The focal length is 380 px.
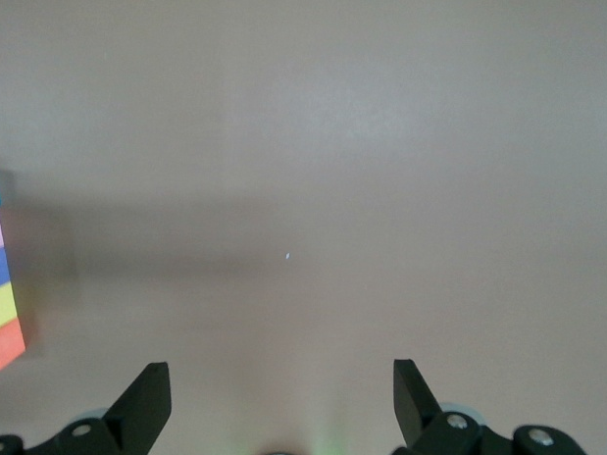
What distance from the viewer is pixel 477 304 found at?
66.7 centimetres

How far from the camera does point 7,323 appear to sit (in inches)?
24.39

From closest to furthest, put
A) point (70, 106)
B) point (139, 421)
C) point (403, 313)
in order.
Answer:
point (139, 421) → point (70, 106) → point (403, 313)

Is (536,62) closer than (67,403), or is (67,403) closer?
(536,62)

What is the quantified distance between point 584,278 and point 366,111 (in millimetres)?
492

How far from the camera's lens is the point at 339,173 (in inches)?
24.09

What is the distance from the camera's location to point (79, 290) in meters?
0.638

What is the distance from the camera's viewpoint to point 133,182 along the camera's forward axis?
0.605 meters

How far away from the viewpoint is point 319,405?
69.9cm

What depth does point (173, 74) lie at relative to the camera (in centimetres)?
57.3

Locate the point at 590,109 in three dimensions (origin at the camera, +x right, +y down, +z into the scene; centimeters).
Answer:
(46.4, -19.1, 60.2)

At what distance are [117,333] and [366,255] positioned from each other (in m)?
0.451

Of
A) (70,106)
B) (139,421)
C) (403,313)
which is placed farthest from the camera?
(403,313)

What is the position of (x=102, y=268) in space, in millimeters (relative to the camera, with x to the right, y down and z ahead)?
(-335, 68, 632)

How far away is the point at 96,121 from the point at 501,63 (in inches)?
24.96

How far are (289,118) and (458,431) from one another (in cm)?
54.5

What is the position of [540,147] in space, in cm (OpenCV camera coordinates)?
(38.9, -13.1, 61.3)

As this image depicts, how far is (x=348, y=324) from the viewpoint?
0.667m

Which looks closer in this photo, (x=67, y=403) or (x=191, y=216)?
(x=191, y=216)

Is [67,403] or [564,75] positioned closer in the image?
[564,75]

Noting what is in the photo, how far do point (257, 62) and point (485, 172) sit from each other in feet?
1.329

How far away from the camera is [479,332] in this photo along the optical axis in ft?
2.227

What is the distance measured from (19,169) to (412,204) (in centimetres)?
62.9
